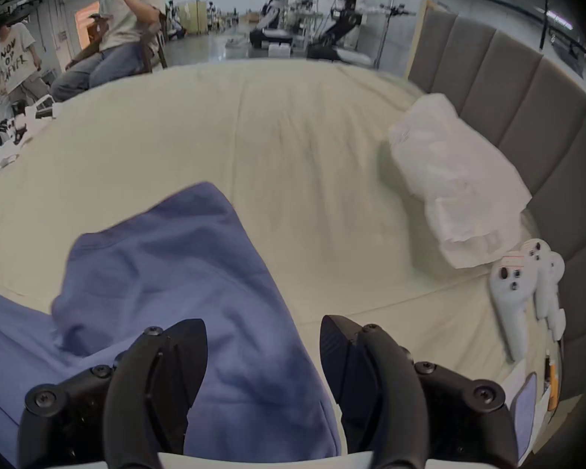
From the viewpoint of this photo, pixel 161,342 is 2.6 in away.
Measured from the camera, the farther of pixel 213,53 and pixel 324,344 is pixel 213,53.
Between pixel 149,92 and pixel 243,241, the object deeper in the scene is pixel 149,92.
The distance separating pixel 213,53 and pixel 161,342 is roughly 157.4 in.
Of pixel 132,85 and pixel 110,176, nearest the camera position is pixel 110,176.
